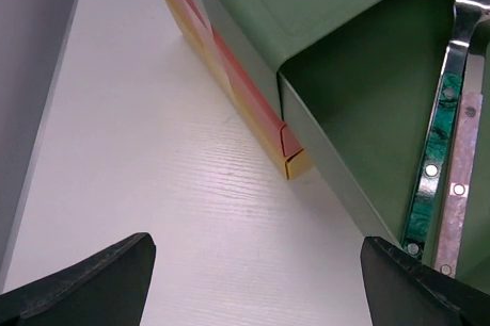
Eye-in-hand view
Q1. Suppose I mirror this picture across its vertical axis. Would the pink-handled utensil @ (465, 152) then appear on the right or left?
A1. left

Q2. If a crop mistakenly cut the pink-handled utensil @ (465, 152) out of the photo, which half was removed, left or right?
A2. right

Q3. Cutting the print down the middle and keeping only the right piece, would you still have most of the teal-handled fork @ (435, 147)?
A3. yes

